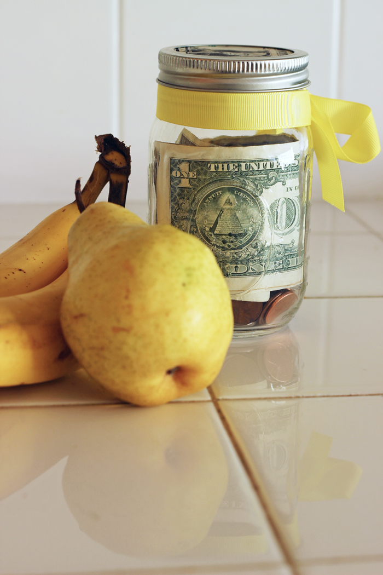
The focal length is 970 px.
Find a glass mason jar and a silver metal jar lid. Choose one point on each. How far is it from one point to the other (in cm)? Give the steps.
Glass mason jar: pixel (238, 170), depth ≈ 42.4 cm
Silver metal jar lid: pixel (233, 68), depth ≈ 41.7 cm
Offset in the image plane ≈ 4.3 cm
Depth offset = 42.4 - 41.7 = 0.7 cm
Total distance = √(offset in the image plane² + depth offset²) = √(4.3² + 0.7²) = 4.4 cm
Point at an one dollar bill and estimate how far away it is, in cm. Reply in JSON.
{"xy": [236, 208], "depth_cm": 43.1}
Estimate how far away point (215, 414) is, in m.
0.39
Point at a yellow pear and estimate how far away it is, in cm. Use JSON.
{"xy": [143, 307], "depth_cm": 36.1}
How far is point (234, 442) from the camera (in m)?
0.37
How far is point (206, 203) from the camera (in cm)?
43.1
